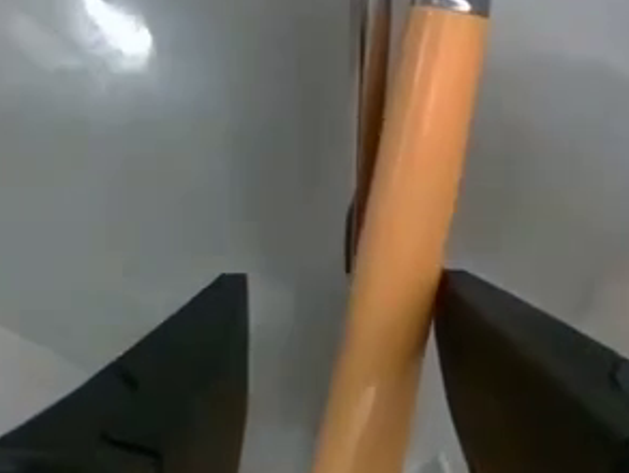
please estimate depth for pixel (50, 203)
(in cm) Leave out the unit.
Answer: 12.3
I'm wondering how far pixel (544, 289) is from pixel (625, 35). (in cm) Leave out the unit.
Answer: 5.0
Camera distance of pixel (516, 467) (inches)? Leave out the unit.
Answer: 3.2
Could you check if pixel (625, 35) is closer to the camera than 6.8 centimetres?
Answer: no
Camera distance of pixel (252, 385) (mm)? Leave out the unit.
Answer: 136
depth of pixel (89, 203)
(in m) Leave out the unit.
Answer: 0.124
